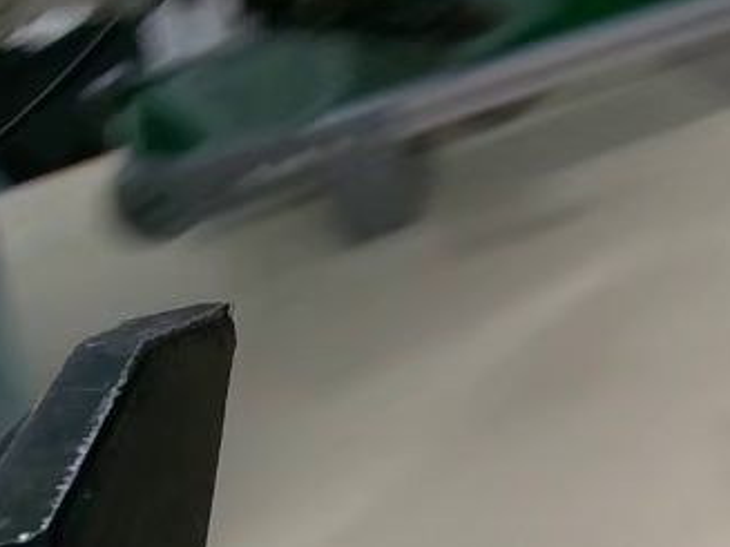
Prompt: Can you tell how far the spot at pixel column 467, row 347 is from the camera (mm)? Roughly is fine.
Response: 369 mm

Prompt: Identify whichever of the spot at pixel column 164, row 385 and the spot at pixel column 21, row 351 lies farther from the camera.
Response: the spot at pixel column 21, row 351

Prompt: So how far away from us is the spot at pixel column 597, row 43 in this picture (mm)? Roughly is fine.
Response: 408 mm

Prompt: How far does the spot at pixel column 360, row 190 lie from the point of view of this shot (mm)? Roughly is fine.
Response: 410 mm

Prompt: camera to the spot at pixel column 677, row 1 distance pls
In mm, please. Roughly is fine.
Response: 417 mm

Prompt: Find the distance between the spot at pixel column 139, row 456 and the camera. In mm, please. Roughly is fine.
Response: 72 mm

